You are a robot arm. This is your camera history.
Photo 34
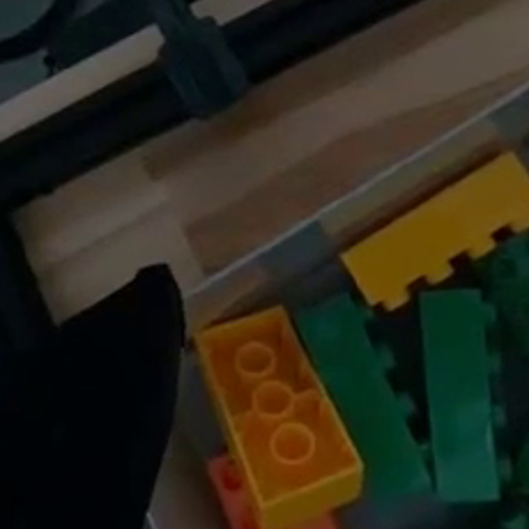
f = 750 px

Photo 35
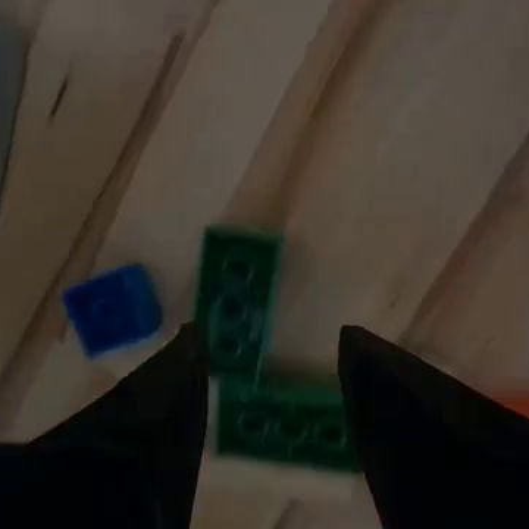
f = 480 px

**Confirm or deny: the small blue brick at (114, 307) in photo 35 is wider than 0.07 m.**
no

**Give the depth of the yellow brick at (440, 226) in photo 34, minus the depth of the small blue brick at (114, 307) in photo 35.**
0.034 m

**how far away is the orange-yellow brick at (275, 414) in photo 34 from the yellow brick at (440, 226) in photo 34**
0.076 m

